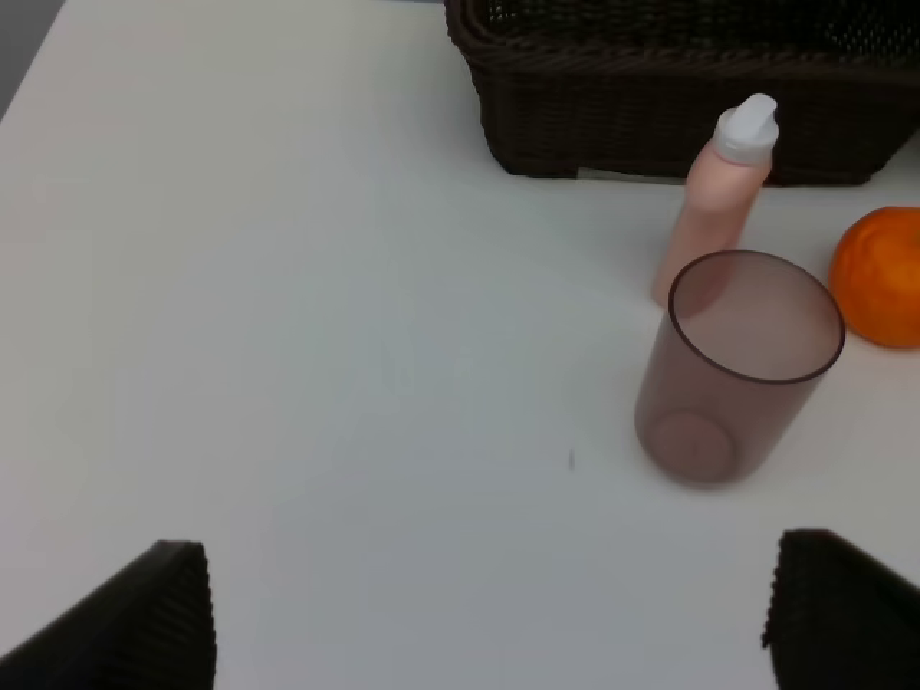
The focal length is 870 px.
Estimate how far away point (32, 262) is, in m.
0.47
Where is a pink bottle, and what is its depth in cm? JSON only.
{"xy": [718, 201], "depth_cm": 41.0}
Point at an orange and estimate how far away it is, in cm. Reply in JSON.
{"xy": [880, 275], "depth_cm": 43.3}
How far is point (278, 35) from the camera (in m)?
0.59
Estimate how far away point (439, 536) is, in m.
0.39
